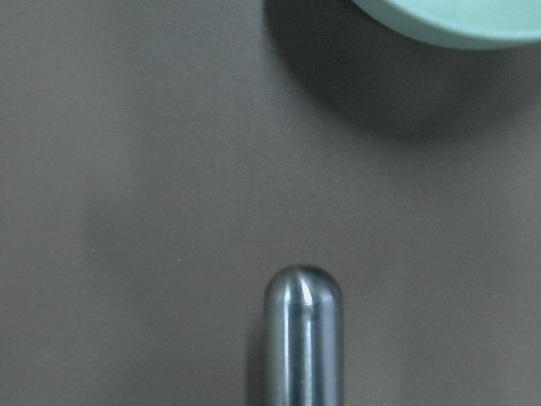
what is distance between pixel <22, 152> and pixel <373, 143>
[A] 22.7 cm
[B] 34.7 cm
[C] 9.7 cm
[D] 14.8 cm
[D] 14.8 cm

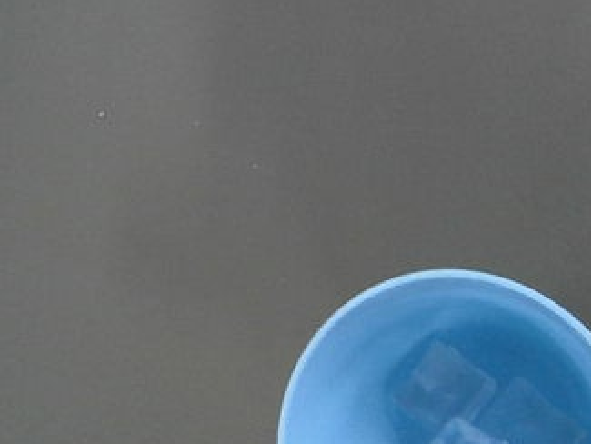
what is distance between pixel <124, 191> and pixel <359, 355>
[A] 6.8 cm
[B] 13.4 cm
[B] 13.4 cm

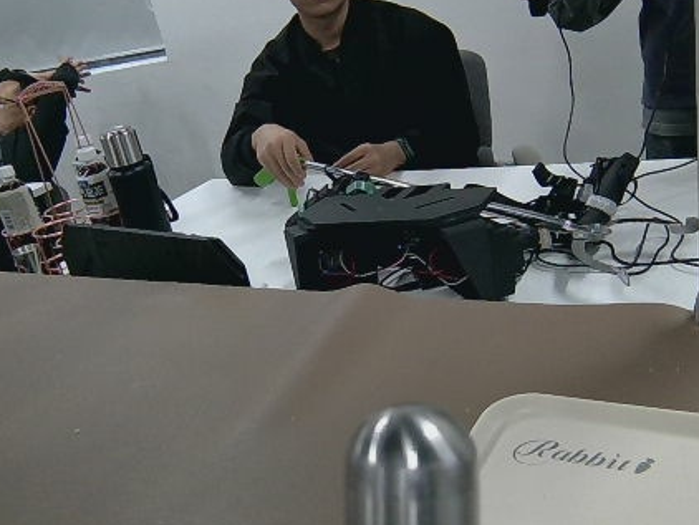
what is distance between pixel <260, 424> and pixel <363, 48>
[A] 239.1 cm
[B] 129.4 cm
[B] 129.4 cm

